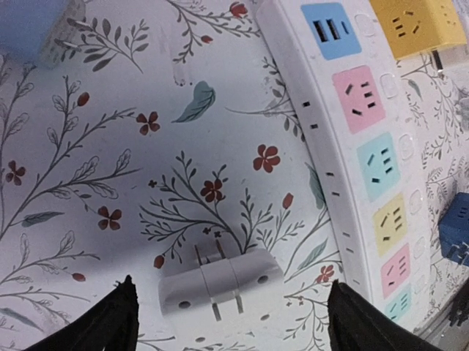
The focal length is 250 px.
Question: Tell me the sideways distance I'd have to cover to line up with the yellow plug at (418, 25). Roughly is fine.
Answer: 13 centimeters to the right

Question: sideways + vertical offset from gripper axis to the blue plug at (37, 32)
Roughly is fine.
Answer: 11 centimeters to the left, 12 centimeters up

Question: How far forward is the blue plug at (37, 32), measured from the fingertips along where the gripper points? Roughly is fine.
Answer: 6 centimeters

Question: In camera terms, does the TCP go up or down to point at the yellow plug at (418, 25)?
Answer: up

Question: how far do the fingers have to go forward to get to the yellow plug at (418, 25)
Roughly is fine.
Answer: 10 centimeters

